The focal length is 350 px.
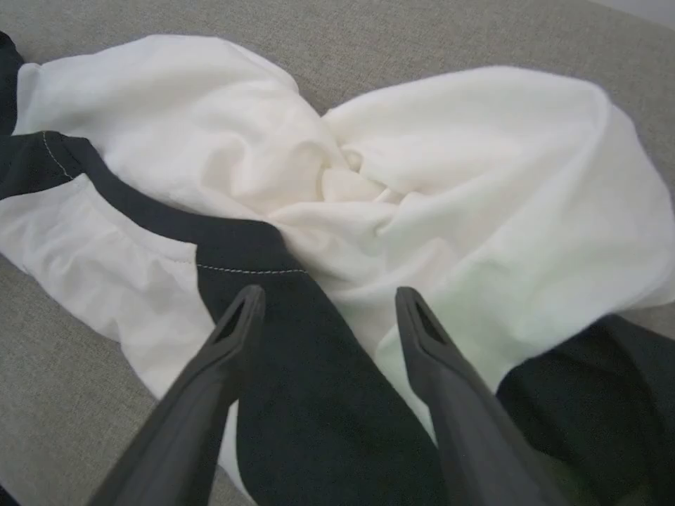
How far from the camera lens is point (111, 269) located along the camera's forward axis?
16.0 centimetres

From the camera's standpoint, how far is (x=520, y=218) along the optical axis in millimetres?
114

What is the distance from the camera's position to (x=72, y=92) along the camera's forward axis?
0.599ft

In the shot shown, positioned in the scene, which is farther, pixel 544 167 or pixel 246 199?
pixel 246 199

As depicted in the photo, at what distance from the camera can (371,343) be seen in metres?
0.146

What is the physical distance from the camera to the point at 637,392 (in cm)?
14.2

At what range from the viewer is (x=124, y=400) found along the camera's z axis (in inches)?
6.35

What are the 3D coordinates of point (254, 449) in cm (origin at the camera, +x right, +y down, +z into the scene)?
(-3.1, 7.4, 13.0)

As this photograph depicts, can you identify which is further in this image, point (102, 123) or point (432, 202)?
point (102, 123)

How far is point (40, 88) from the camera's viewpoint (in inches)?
7.71

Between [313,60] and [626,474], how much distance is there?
26.4cm

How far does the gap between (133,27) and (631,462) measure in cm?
38.0

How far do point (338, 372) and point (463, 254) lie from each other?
64 millimetres

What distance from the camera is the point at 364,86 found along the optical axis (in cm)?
21.1

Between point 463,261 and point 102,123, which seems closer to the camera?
point 463,261

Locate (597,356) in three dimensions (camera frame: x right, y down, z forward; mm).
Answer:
(109, 44, 146)

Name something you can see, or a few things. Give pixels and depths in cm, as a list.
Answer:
- white folds [479,176]: 12.4 cm

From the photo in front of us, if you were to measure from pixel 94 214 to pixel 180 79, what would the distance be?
0.270ft
